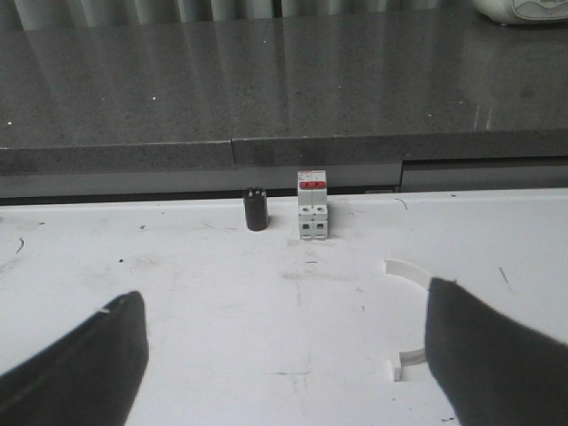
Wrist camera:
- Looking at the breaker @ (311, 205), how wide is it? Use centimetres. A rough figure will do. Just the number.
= 3
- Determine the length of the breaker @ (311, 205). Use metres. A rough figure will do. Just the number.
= 0.08
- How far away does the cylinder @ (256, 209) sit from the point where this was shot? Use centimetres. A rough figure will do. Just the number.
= 55
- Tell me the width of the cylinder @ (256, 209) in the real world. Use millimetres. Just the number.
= 28
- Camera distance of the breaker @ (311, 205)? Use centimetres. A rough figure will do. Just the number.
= 53
